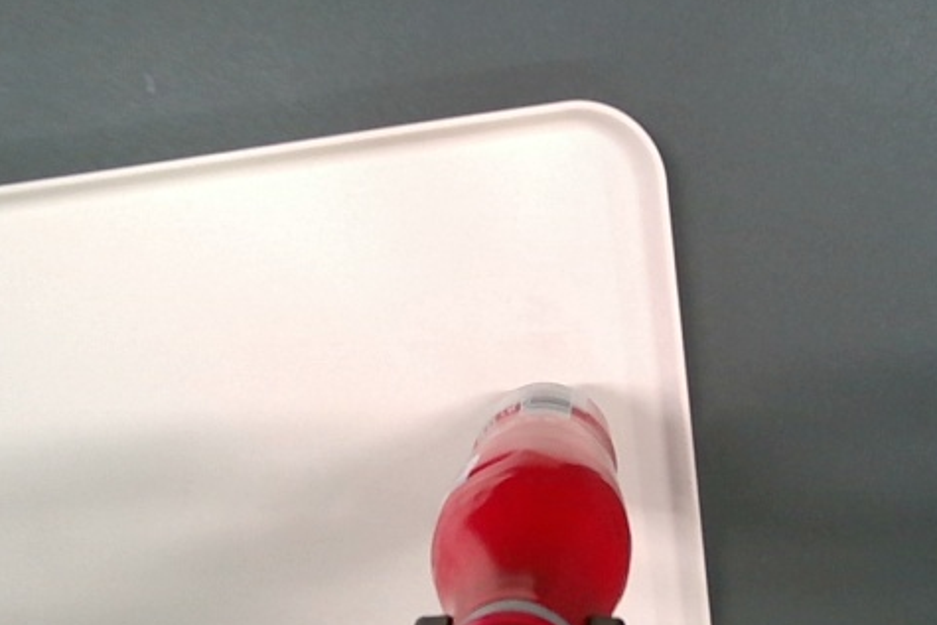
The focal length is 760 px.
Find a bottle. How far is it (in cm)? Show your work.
Location: (533, 537)
Opposite edges: (438, 592), (617, 600)
Apparent size = √((617 - 438)² + (600 - 592)²) = 179 px
True size ≈ 4.1 cm
Distance from the camera = focal length × true size / apparent size = 760 × 4.1 / 179 = 17.4 cm
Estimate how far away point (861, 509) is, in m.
0.302
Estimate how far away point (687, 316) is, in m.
0.285
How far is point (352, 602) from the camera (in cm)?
31.4
